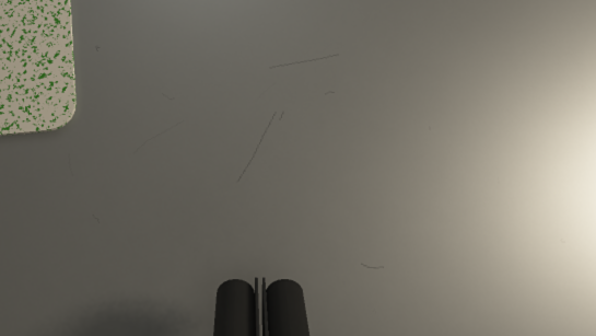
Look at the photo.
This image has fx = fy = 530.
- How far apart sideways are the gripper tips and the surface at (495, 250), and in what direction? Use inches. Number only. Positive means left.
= -2.8
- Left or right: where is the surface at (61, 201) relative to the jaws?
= left
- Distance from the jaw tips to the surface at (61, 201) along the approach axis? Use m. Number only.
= 0.030
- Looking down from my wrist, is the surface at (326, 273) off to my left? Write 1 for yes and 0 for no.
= 0
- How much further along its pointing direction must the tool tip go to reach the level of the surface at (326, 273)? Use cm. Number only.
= 2.2
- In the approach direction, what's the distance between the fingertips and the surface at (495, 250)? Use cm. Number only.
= 2.8
